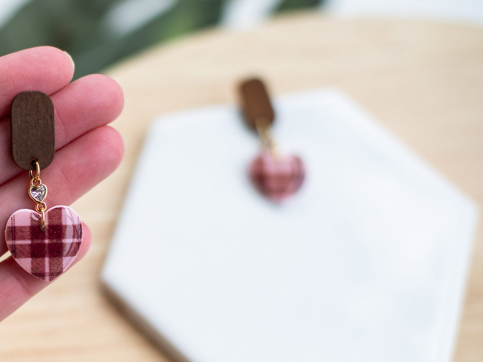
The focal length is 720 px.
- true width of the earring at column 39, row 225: 1.7 cm.
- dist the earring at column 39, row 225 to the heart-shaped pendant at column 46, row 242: 0.5 cm.
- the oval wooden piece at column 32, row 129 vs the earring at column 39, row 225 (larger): The earring.
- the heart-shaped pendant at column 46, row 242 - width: 2.1 cm.
